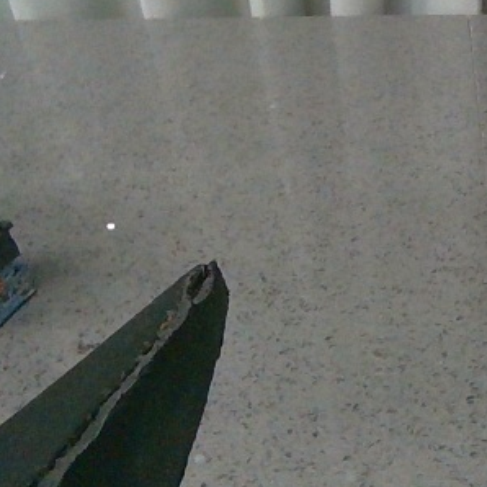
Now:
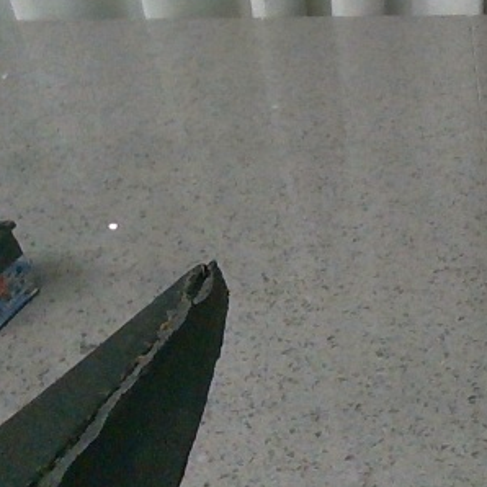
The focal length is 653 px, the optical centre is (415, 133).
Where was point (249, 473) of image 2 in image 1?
[246, 473]
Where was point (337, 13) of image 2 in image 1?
[336, 13]
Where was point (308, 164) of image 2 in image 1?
[306, 164]
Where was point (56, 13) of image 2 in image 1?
[54, 13]
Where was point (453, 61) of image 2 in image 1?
[452, 60]
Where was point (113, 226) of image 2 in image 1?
[111, 226]
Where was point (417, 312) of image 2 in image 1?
[415, 312]
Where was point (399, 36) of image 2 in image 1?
[398, 36]
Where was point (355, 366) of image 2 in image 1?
[353, 366]
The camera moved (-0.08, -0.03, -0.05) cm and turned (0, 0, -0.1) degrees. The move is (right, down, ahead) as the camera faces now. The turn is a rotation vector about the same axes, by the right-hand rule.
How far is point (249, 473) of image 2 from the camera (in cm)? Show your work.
Match in image 1: (246, 473)
Lens distortion: small
Corrected for the turn = (246, 473) rotated by (0, 0, 0.1) degrees = (245, 473)
Disparity in x = 245 - 249 = -4 px, too small to triangulate
Depth by eye ≈ 24.5 cm
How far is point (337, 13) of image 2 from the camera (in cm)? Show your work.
Match in image 1: (336, 13)
Lens distortion: small
Corrected for the turn = (336, 13) rotated by (0, 0, 0.1) degrees = (336, 13)
Disparity in x = 336 - 337 = -1 px, too small to triangulate
Depth by eye ≈ 68.5 cm
